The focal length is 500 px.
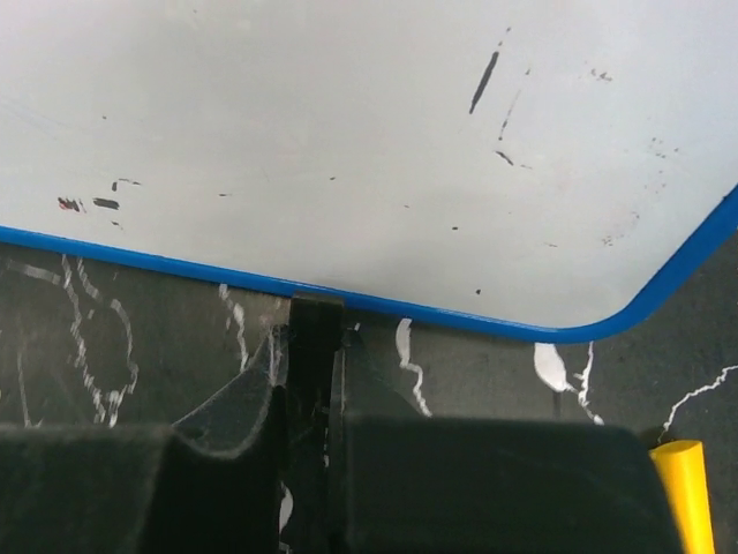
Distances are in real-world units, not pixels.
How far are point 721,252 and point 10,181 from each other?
202mm

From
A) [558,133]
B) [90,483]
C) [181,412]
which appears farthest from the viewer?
[181,412]

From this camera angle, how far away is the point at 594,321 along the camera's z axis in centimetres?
12.6

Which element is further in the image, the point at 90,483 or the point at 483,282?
the point at 483,282

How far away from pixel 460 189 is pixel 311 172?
0.098ft

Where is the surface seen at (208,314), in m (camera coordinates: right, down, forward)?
(-0.050, 0.012, 0.152)

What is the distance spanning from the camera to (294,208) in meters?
0.11

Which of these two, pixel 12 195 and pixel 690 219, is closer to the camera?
pixel 690 219

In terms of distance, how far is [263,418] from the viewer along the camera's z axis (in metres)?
0.08

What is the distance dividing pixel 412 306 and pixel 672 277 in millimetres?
58

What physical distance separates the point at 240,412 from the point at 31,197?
3.25 inches

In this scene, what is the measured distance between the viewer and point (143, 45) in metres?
0.09

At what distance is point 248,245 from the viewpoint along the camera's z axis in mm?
121

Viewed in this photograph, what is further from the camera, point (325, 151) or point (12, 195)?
point (12, 195)

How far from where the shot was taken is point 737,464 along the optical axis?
0.15 meters

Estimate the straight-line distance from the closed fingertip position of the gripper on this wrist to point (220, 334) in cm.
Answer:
3.0

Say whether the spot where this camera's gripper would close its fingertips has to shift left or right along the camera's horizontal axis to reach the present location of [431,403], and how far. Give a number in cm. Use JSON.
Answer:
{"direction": "right", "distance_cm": 3.5}

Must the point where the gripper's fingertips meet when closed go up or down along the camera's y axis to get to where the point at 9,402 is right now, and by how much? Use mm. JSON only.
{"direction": "down", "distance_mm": 20}

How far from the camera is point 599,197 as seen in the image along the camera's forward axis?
97 mm

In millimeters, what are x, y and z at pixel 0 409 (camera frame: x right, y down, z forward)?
(-114, 41, 147)

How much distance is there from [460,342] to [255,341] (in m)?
0.06

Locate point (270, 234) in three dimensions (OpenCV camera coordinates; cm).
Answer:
(-2.3, -1.0, 11.7)

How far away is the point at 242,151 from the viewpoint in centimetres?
10.0

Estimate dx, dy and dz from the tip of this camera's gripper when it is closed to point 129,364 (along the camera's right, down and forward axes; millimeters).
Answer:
(-58, 8, 2)

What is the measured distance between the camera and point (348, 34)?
7.9 cm

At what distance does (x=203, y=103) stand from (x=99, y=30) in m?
0.02

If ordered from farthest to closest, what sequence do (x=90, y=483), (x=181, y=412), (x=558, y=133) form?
(x=181, y=412), (x=558, y=133), (x=90, y=483)
